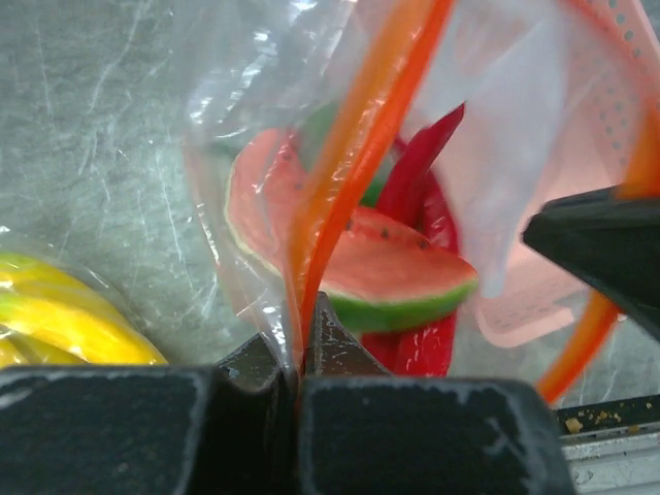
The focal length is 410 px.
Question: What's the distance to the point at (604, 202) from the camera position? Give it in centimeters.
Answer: 10.6 centimeters

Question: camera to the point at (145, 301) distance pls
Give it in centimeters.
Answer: 33.3 centimeters

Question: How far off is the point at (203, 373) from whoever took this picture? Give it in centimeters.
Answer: 3.8 centimeters

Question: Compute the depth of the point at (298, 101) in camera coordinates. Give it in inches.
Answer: 13.7 inches

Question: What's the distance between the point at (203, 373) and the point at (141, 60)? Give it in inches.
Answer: 15.4 inches

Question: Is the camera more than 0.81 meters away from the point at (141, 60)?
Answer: no

